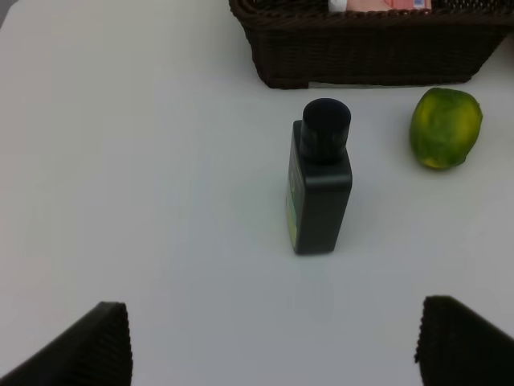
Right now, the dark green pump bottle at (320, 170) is 22.0 centimetres from the gripper tips.
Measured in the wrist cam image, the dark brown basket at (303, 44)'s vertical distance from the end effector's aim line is 2.5 centimetres up.
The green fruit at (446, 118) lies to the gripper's right.
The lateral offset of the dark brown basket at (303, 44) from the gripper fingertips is 4.0 centimetres to the right.
